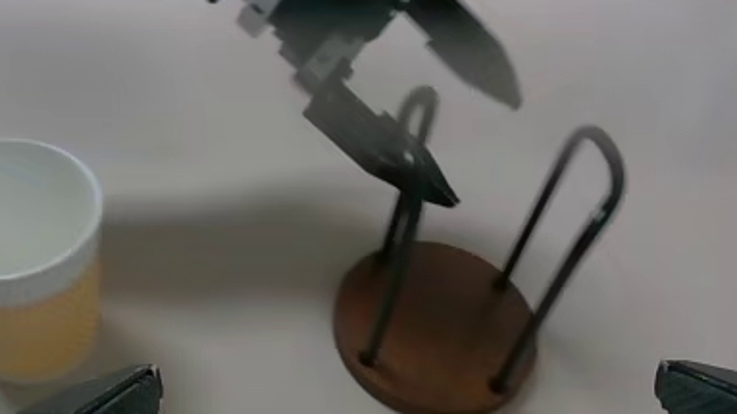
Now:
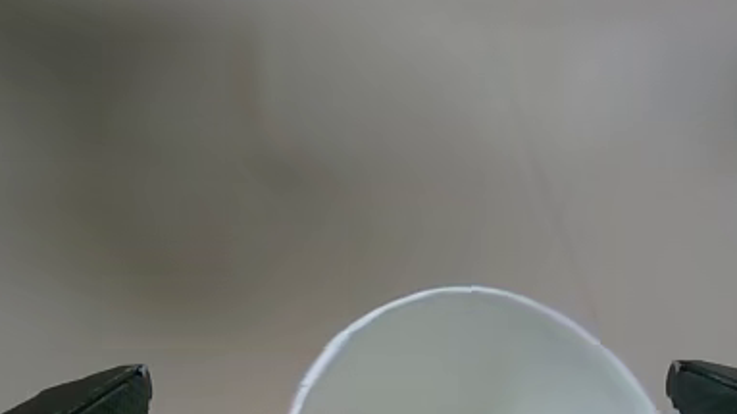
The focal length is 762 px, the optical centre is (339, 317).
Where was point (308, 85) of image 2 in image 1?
[558, 389]
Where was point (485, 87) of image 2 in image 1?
hidden
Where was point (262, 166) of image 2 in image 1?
out of view
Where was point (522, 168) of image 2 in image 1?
out of view
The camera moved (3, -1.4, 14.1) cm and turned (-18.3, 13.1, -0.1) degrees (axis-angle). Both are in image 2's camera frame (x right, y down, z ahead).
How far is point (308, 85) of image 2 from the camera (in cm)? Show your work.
In image 1: (558, 389)
Lens distortion: small
Without the rotation = (558, 389) rotated by (18.3, -13.1, 0.1) degrees = (379, 144)
Shift in x = 379 − 308 = 71 px
Pixels from centre = 379 − 339 = 40 px
Depth = (focal length × move right − pixels from centre × move ahead) / shift = (762 × 3 − 40 × 14.1) / 71 = (2286 − 564) / 71 = 1722 / 71 = 24.3 cm
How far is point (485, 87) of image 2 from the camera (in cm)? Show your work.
In image 1: hidden, so can't triangulate
Depth ≈ 26.2 cm
